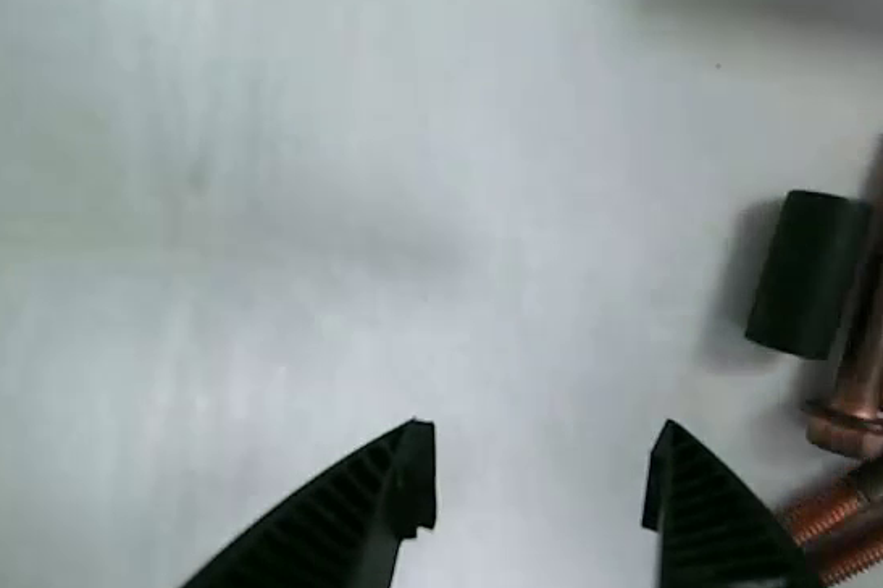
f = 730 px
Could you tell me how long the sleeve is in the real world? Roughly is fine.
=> I'd put the sleeve at 35 millimetres.
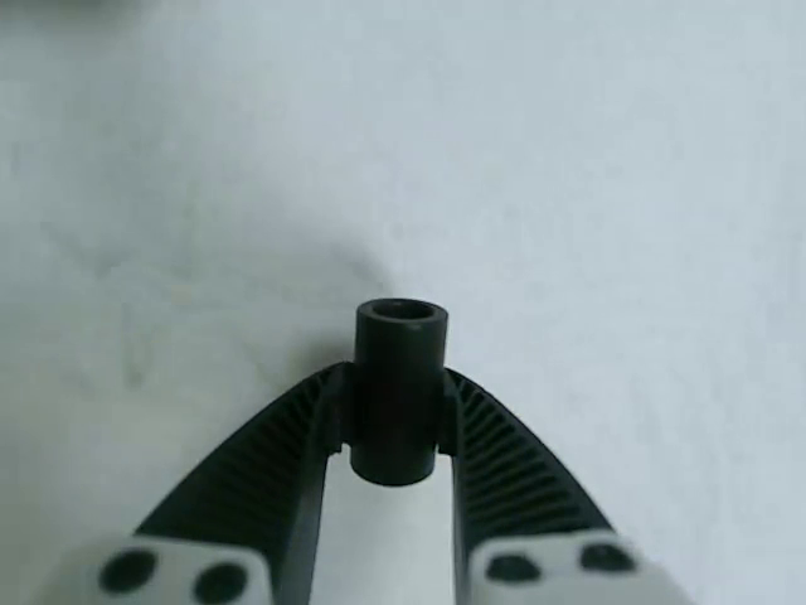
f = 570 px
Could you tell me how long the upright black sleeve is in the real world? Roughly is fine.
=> I'd put the upright black sleeve at 42 millimetres.
